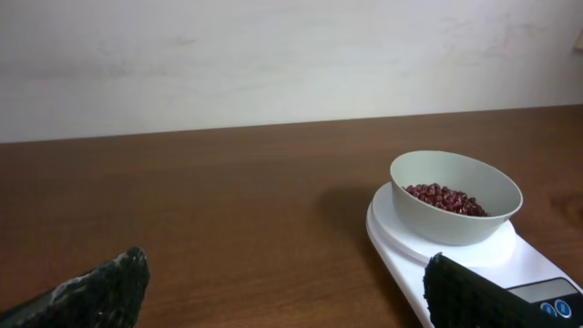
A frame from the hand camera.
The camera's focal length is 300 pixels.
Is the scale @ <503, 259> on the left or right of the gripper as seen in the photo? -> Right.
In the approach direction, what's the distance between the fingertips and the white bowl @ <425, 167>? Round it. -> About 9 inches.
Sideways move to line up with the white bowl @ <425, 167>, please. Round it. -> Right 6 inches.
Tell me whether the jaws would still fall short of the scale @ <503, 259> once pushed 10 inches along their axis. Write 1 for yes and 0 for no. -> 0
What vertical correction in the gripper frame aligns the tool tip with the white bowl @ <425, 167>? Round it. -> Down 3 inches.
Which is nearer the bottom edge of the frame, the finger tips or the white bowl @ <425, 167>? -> The finger tips.
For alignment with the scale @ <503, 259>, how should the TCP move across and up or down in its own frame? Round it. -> Right 8 inches and down 5 inches.
